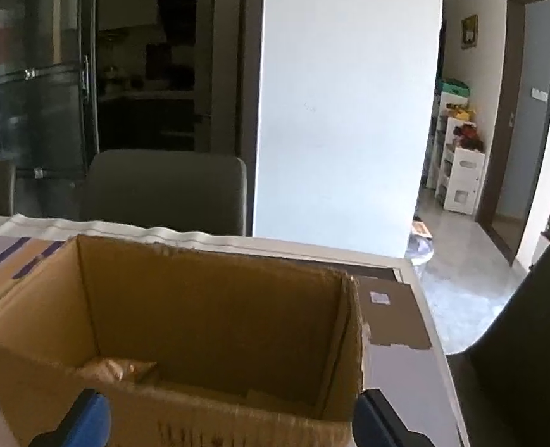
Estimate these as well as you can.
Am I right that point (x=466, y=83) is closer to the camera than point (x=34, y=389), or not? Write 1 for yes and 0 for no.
0
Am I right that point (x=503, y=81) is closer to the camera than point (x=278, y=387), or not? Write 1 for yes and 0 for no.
0
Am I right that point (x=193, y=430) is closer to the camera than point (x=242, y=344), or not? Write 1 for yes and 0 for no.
1
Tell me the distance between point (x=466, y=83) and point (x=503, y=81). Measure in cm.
85 cm
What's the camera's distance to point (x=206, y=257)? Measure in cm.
29 cm
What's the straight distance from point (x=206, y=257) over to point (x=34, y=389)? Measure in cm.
16 cm
